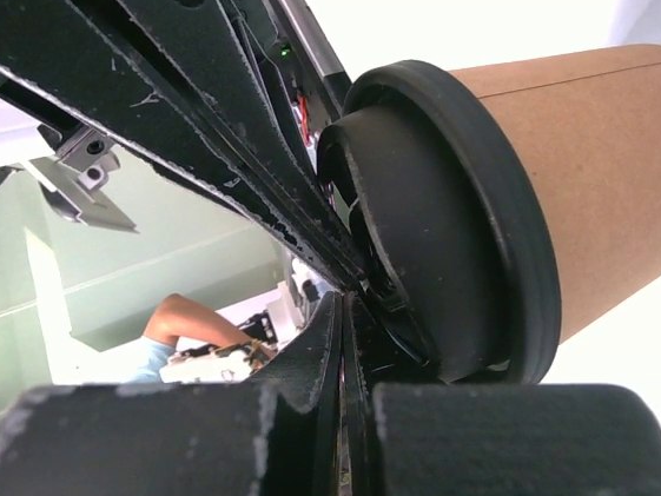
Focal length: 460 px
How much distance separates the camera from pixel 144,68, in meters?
I'd estimate 0.096 m.

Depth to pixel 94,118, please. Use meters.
I'd say 0.095 m.

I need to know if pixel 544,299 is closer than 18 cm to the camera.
yes

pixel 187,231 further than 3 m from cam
no

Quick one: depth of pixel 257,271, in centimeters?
It's roughly 226.4 cm from the lens.

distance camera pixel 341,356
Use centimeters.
9.3 cm from the camera.

